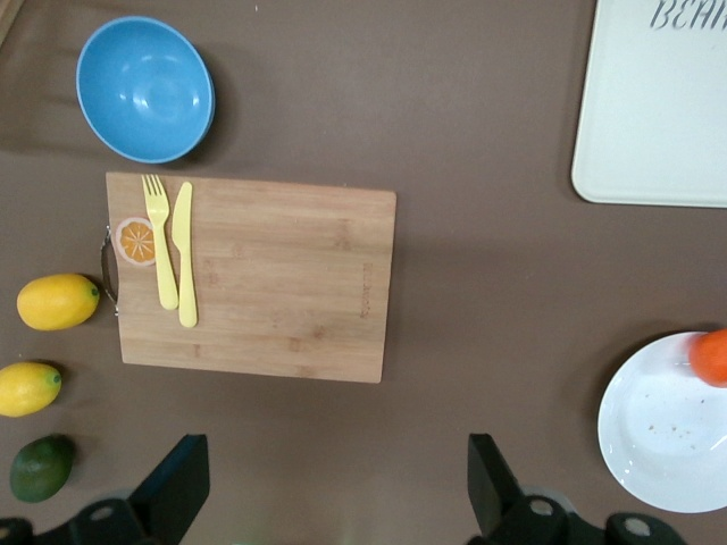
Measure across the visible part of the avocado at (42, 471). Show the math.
Physical size ≈ 7.9 cm
Edges: (42, 437), (42, 501)
Apparent size = 501 - 437 = 64 px
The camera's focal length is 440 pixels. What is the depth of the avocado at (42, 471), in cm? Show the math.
Distance from the camera = focal length * physical size / apparent size = 440 * 7.9 / 64 = 54.3 cm
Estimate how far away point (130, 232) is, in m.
0.510
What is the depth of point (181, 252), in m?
0.514
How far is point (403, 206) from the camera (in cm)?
51.0
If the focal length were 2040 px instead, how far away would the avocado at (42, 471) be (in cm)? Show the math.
Distance from the camera = focal length * physical size / apparent size = 2040 * 7.9 / 64 = 251.8 cm
